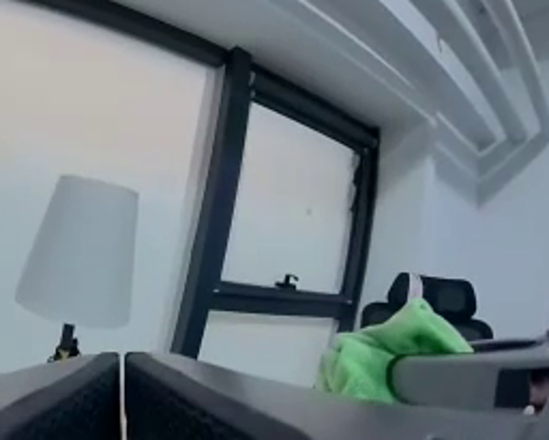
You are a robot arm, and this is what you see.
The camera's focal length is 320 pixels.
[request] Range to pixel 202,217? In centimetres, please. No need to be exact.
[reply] Pixel 202,217 is at a depth of 106 centimetres.
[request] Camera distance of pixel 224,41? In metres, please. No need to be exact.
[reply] Pixel 224,41 sits 1.06 metres from the camera.
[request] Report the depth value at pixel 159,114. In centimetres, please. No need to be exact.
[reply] From the viewpoint of this photo, pixel 159,114 is 98 centimetres away.
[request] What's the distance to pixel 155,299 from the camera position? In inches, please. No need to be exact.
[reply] The z-distance from the camera to pixel 155,299 is 39 inches.
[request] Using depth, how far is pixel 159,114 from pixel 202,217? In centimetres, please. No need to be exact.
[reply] Straight-line distance, pixel 159,114 to pixel 202,217: 37 centimetres.
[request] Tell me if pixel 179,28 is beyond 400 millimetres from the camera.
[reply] yes
